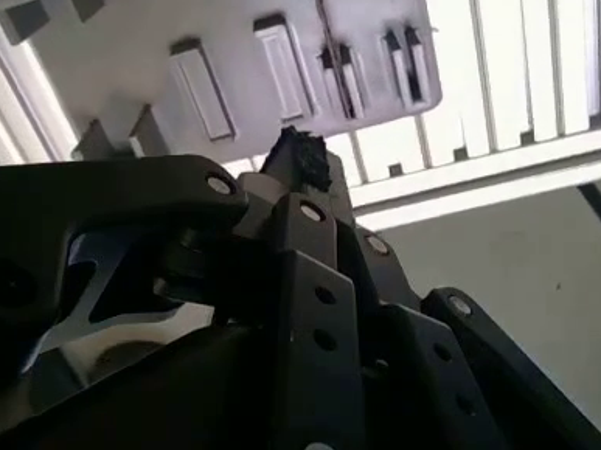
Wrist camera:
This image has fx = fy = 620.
The camera is separated from the spot at pixel (339, 360) by eight centimetres.
The spot at pixel (350, 155) appears at a camera distance of thirty-seven centimetres.
The range from the camera to the spot at pixel (576, 241) is one hundred forty-two centimetres.
Between the spot at pixel (207, 343) and the spot at pixel (103, 10), the one closer to the camera is the spot at pixel (207, 343).
In this image, the depth of the spot at pixel (586, 362) is roughly one hundred sixty-four centimetres.
